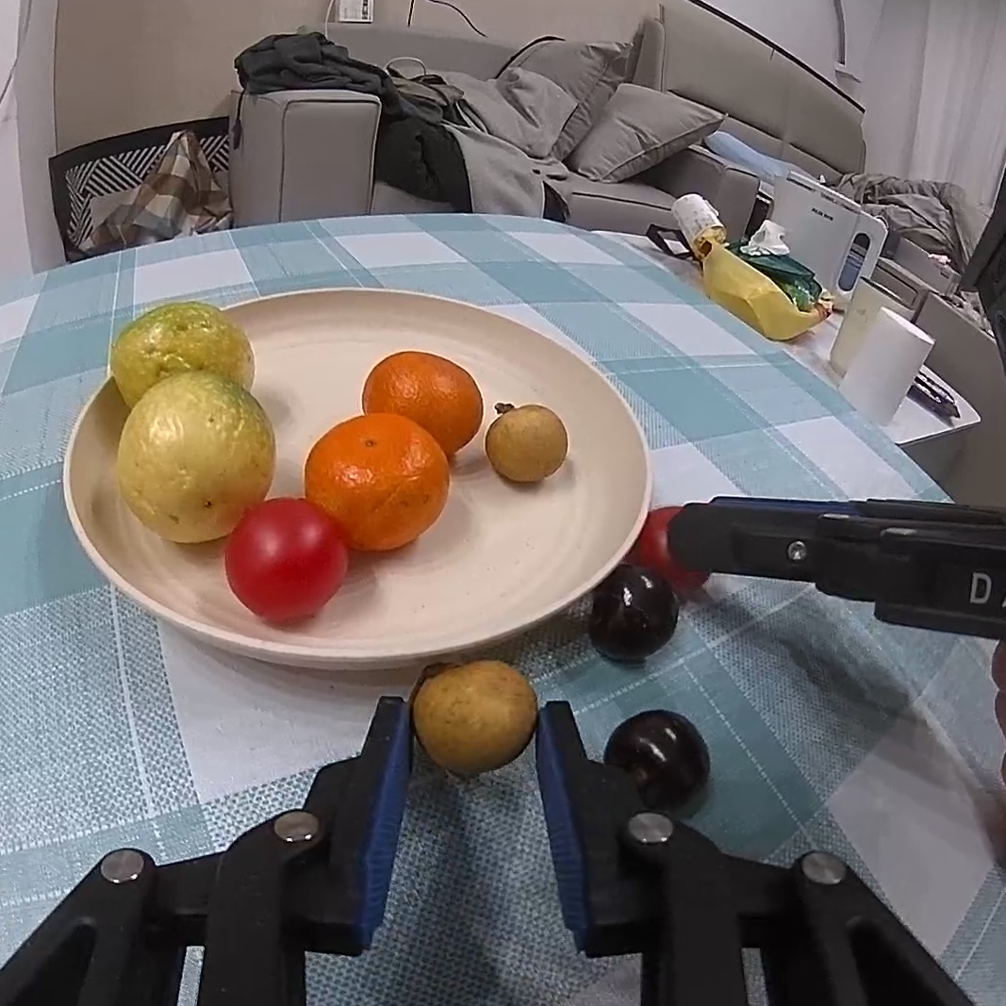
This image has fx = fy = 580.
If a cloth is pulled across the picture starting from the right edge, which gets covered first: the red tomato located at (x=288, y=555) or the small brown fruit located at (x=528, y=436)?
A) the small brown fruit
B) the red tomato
A
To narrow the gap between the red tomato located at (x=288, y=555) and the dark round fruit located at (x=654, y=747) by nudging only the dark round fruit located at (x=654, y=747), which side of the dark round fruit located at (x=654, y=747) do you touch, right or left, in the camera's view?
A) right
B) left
A
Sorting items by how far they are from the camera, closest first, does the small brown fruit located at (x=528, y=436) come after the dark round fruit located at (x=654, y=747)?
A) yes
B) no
A
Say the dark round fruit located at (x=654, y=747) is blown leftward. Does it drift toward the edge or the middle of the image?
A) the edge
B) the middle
B
